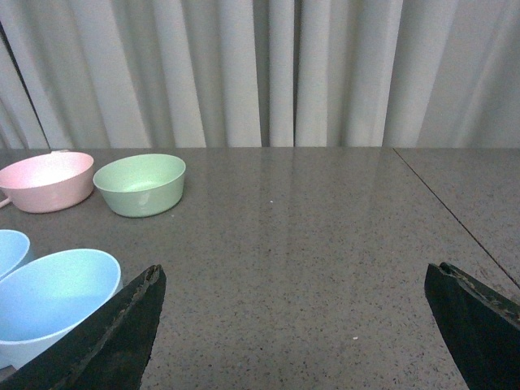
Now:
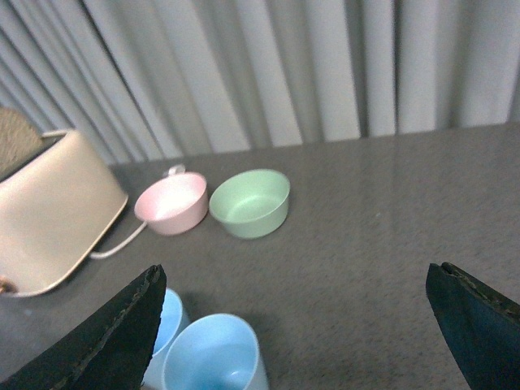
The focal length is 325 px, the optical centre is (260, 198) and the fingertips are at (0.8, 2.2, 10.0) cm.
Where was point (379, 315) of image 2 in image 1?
[264, 280]
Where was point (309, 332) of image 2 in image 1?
[189, 298]
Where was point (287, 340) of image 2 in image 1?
[162, 305]
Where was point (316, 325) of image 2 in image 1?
[197, 291]
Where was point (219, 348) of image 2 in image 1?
[74, 301]
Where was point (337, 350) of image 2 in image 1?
[218, 312]
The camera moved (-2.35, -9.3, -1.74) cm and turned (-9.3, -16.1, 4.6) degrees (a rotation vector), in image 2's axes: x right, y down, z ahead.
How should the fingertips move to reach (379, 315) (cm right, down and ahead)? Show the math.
Same point in image 1: (264, 280)
Lens distortion: small
Without the rotation = (264, 280) rotated by (9.3, 16.1, -4.6) degrees = (362, 224)
Parallax in y = 224 - 315 = -91 px
Pixels from centre = 224 - 198 = 26 px
Depth = (focal length * move down - pixels from centre * move ahead) / parallax = (325 * (-9.3) - 26 * (-1.74)) / (-91) = (-3022.5 - (-45.24)) / (-91) = -2977.26 / (-91) = 32.7 cm
Right of the camera: about 12.1 cm
Down from the camera: about 11.8 cm
Offset = (right, down, depth) - fingertips = (12.1, 11.8, 32.7) - (0.8, 2.2, 10.0) = (11.3, 9.6, 22.7) cm
Between the fingers? no
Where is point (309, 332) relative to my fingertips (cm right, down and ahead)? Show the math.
Same point in image 1: (189, 298)
Lens distortion: small
Without the rotation = (189, 298) rotated by (9.3, 16.1, -4.6) degrees = (288, 243)
Parallax in y = 243 - 332 = -89 px
Pixels from centre = 243 - 198 = 45 px
Depth = (focal length * move down - pixels from centre * move ahead) / parallax = (325 * (-9.3) - 45 * (-1.74)) / (-89) = (-3022.5 - (-78.3)) / (-89) = -2944.2 / (-89) = 33.1 cm
Right of the camera = (x - centre x) * depth / focal length = (309 - 260) * 33.1 / 325 = 5.0 cm
Down from the camera = (y - centre y) * depth / focal length = (332 - 198) * 33.1 / 325 = 13.6 cm
Offset = (right, down, depth) - fingertips = (5.0, 13.6, 33.1) - (0.8, 2.2, 10.0) = (4.2, 11.4, 23.1) cm
Between the fingers? no
